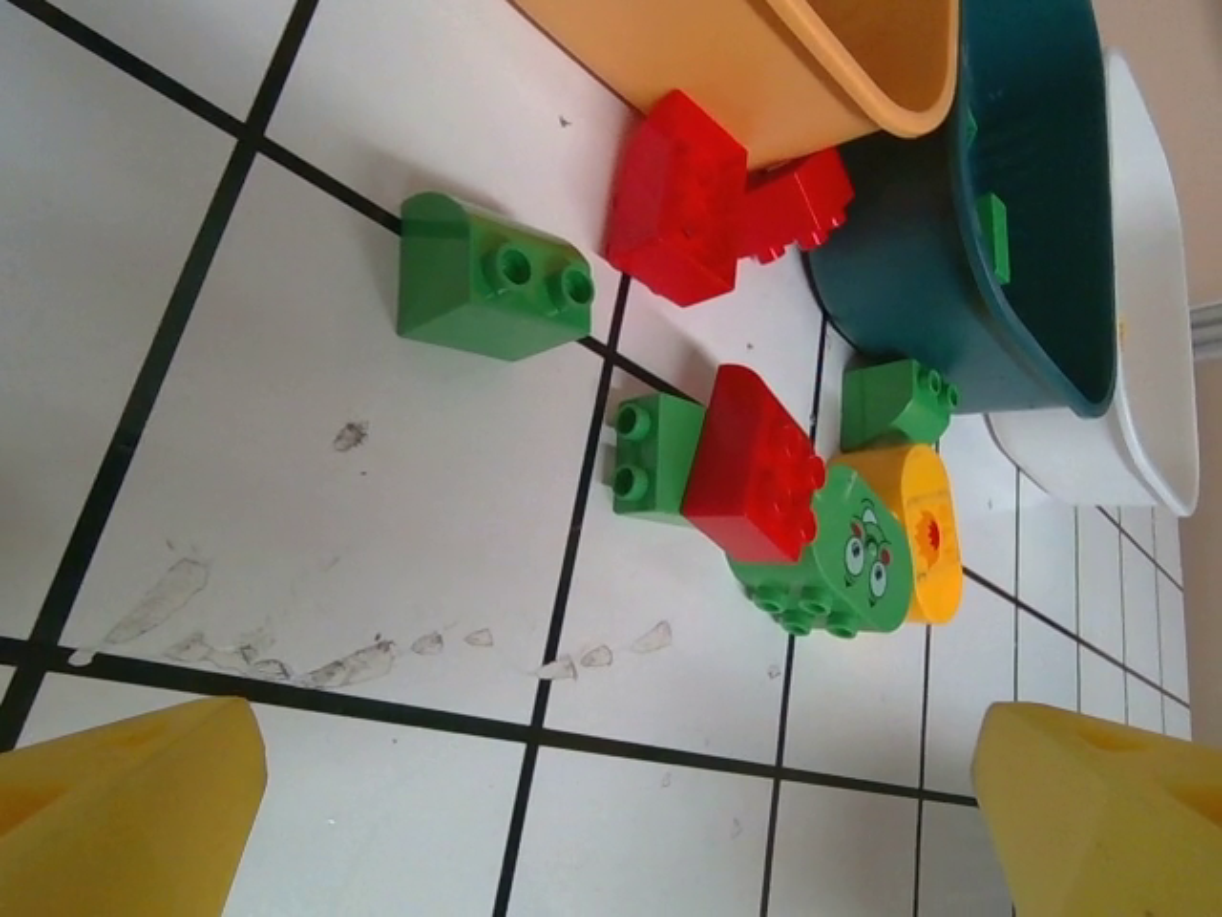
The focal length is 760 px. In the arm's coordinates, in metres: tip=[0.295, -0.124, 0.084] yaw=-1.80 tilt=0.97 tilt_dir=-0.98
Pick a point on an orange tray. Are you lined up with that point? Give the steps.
Orange tray: pixel (764, 77)
Where the gripper would land if lowered vertically: (344, 691)
Offset right in the image ≈ 0.078 m
Offset up in the image ≈ 0.149 m
Image right, in the arm's axes = (cos(yaw), sin(yaw)) = (cos(-1.80), sin(-1.80)) = (-0.227, -0.974)
Image up, in the arm's axes = (-sin(yaw), cos(yaw)) = (0.974, -0.227)
Move = offset right × image right + offset up × image up = 0.078 × (-0.227, -0.974) + 0.149 × (0.974, -0.227) = (0.127, -0.110) m
Goal = tip + move = (0.295, -0.124) + (0.127, -0.110) = (0.422, -0.234) m
Length of the move = √(0.127² + (-0.110)²) = 0.168 m
Lined up (within 0.02 m)? 0.168 ≥ 0.02, so no
